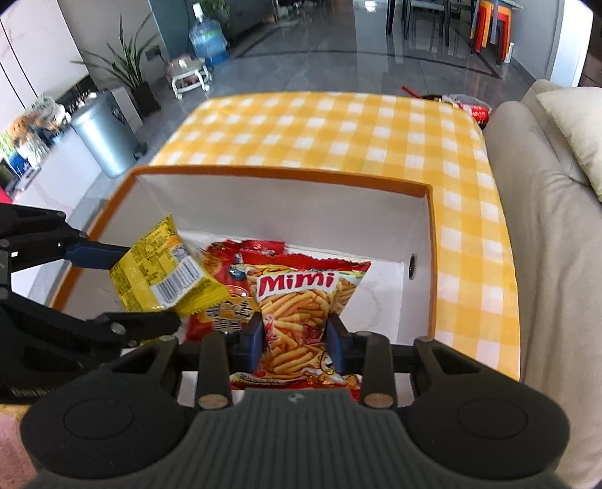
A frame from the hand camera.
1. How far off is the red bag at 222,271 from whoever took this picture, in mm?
267
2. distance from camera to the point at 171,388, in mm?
67
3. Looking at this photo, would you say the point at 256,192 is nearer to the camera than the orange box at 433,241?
No.
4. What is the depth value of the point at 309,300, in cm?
13.1
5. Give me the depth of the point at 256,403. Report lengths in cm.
5.4
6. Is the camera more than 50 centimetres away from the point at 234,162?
No.
